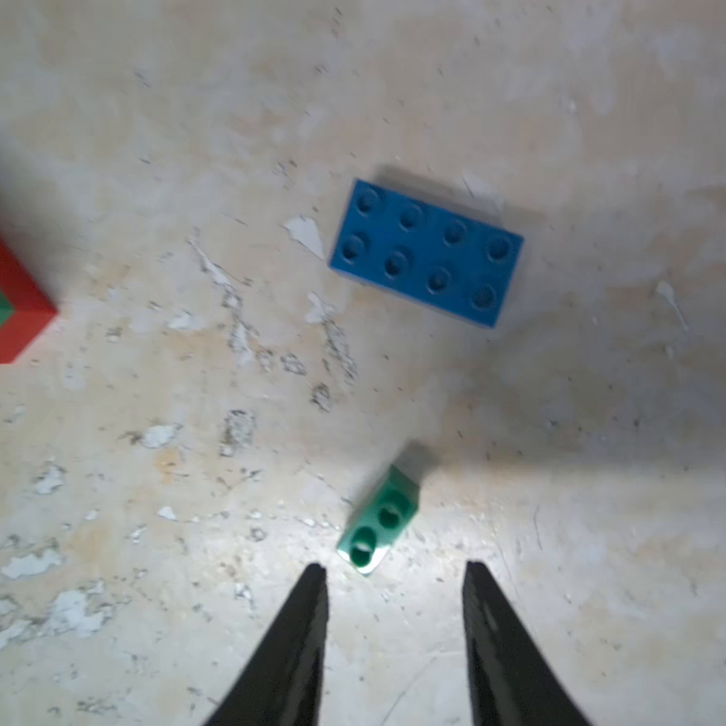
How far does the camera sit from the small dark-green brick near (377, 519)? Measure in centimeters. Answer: About 14.2 centimeters
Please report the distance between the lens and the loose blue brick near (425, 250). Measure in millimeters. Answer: About 141 millimeters
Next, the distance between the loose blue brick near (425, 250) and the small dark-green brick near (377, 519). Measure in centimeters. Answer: About 8.9 centimeters
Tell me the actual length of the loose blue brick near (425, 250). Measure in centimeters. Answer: About 6.2 centimeters
